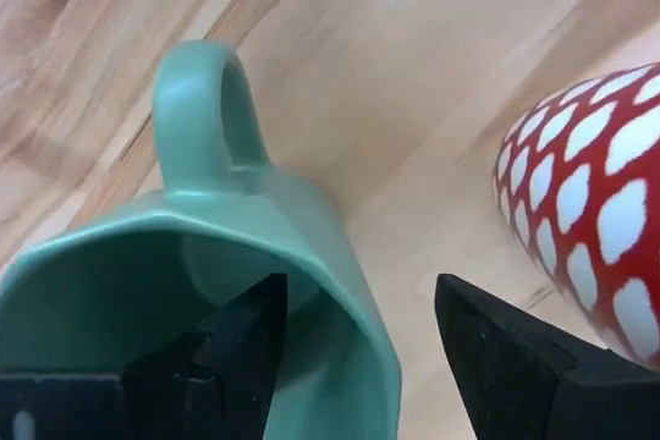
If the picture were rotated 90 degrees clockwise, would the handle appear above or below the red-and-white patterned mug at 606,171?
Answer: above
If this photo were mirrored horizontally, would the red-and-white patterned mug at 606,171 appear to the right or left of the handle?
Answer: left
Which of the teal green mug at 117,285 or the handle could the wrist camera touch with a shorter straight move?
Answer: the handle
If the teal green mug at 117,285 were picked up and set down right beside the handle, would it have moved mostly toward the camera or away from the camera?
Answer: toward the camera
